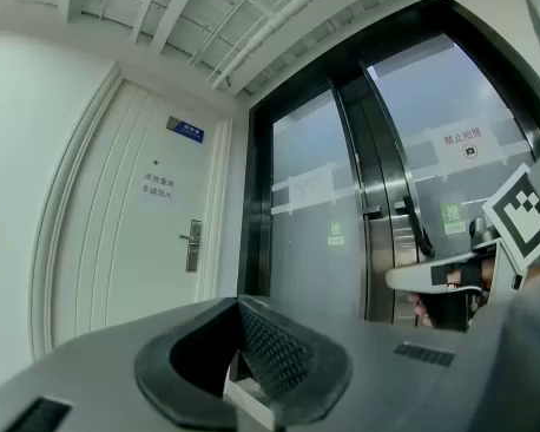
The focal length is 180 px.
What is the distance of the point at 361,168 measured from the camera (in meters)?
0.91

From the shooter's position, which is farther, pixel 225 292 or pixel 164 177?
pixel 225 292

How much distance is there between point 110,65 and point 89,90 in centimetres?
27.8

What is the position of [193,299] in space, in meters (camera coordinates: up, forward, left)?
(-0.529, 0.986, 0.458)

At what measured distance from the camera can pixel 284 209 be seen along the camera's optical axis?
4.078 feet

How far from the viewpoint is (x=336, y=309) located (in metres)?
0.85

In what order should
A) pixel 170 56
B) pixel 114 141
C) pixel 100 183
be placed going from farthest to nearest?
pixel 170 56, pixel 114 141, pixel 100 183

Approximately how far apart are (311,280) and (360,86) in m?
1.23

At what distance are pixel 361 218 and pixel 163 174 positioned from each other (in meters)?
1.11

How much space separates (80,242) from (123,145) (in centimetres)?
60.0

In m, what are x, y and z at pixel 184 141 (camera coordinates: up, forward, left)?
(0.529, 1.083, 0.581)

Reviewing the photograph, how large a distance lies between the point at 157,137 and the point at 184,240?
69.6 centimetres

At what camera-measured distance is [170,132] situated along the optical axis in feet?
3.31

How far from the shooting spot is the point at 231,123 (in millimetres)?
1380

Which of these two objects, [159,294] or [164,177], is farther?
[164,177]

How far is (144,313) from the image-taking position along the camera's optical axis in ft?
2.48

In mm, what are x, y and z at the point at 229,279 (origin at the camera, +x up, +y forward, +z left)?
(-438, 1164, 269)

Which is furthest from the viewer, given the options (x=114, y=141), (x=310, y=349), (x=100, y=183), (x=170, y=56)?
(x=170, y=56)

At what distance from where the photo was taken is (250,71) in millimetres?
1323

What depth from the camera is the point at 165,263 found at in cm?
89.4

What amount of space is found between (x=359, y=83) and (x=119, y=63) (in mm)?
1625

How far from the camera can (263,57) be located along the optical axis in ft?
3.98

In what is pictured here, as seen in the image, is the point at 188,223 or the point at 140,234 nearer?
the point at 140,234
